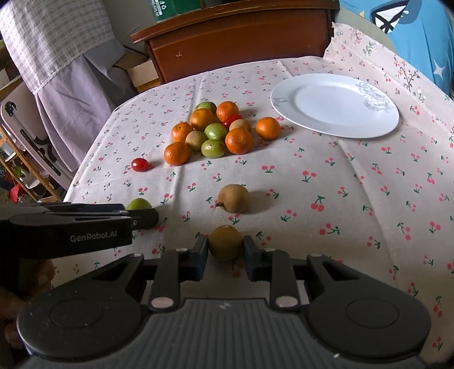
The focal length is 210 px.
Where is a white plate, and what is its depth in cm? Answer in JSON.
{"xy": [335, 105], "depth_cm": 26.8}
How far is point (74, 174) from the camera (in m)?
0.770
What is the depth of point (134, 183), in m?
0.261
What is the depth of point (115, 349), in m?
0.034
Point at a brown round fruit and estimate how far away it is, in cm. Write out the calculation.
Location: (226, 243)
Edges: (223, 224), (228, 260)
Apparent size = sqrt((228 - 223)^2 + (260 - 224)^2) = 36 px
True size: about 2.5 cm
Distance from the camera = focal length * true size / apparent size = 210 * 2.5 / 36 = 14.6 cm
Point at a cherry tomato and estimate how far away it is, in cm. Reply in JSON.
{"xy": [140, 165], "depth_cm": 26.7}
